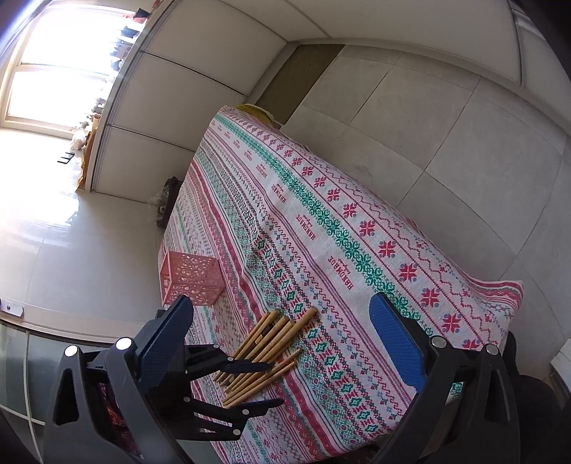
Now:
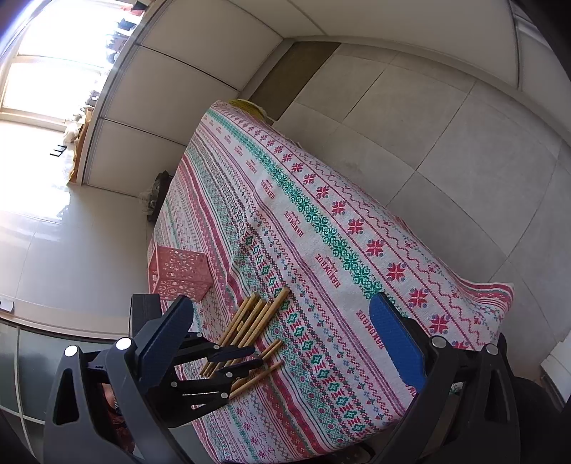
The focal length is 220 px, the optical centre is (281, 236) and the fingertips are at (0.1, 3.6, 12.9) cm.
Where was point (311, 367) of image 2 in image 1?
[324, 369]
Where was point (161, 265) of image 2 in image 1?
[172, 270]
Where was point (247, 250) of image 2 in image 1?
[259, 254]
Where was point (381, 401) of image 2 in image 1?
[394, 401]
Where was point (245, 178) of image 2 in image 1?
[255, 182]
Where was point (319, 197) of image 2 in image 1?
[331, 200]
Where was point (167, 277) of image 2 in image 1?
[179, 282]
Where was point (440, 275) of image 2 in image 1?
[451, 274]
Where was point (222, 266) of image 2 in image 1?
[234, 271]
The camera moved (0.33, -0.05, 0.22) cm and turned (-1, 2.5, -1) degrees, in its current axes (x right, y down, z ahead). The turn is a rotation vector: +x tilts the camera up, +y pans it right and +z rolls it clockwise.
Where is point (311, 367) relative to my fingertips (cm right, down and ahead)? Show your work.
Match in image 1: (324, 369)
Lens distortion: too large to triangulate
Depth by eye: about 20.0 cm
Right of the camera: about 3.1 cm
Down from the camera: about 13.8 cm
Offset = (right, down, depth) - fingertips = (3.1, 13.8, 20.0) - (0.1, 3.6, 12.9) = (3.0, 10.2, 7.1) cm
Between the fingers? no
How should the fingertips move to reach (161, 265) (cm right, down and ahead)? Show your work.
Match in image 1: (172, 270)
Lens distortion: too large to triangulate
Depth by eye: about 31.4 cm
Right of the camera: about -19.4 cm
Down from the camera: about 4.7 cm
Offset = (right, down, depth) - fingertips = (-19.4, 4.7, 31.4) - (0.1, 3.6, 12.9) = (-19.5, 1.1, 18.5) cm
Between the fingers? no
